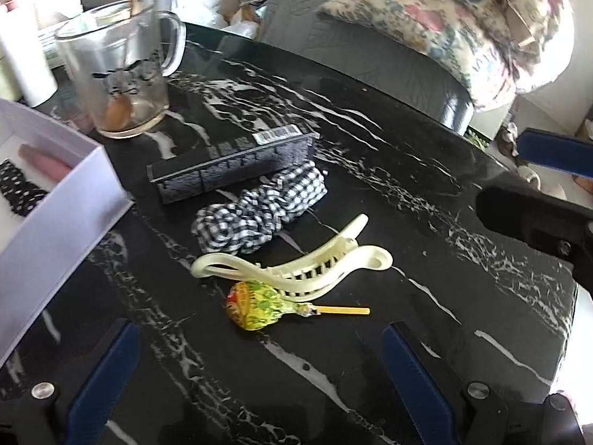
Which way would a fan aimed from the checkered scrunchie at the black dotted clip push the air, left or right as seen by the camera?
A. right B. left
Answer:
B. left
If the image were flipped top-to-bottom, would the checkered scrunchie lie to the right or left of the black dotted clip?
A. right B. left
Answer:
A. right
